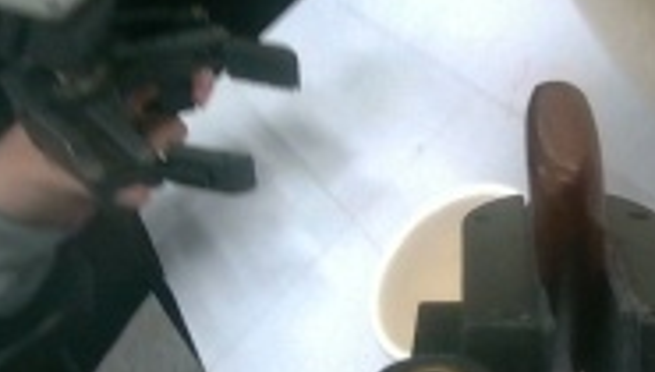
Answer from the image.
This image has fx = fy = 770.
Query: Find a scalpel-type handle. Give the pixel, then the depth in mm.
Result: Not in this picture.
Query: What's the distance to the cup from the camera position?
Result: 258 millimeters.
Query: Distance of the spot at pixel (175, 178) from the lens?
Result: 382 millimeters.
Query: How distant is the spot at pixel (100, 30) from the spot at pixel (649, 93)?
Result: 279 millimeters.
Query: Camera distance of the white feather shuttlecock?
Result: Can't see any white feather shuttlecock.
